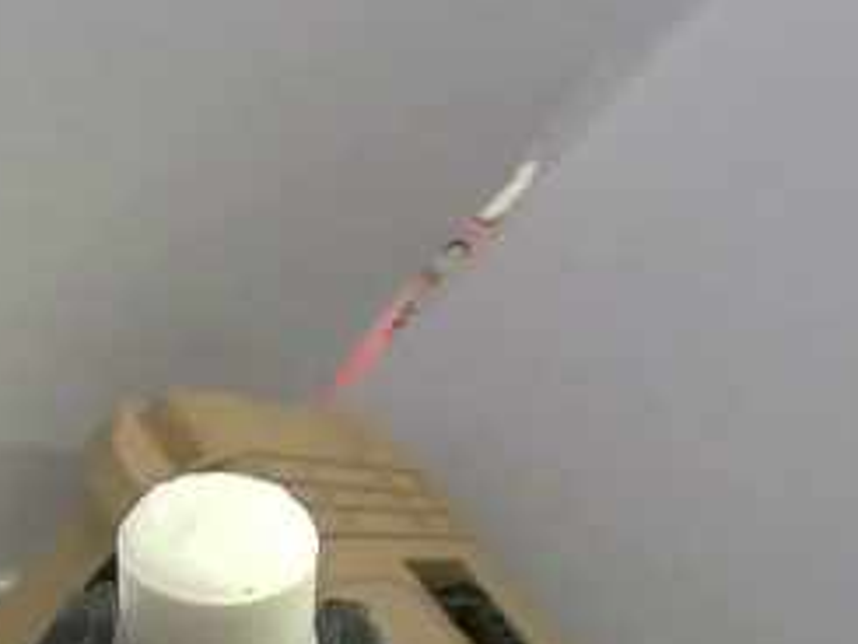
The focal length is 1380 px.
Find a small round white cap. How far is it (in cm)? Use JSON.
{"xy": [215, 547], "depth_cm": 12.0}
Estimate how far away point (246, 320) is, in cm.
84.7
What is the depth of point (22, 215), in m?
0.662
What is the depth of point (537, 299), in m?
0.892
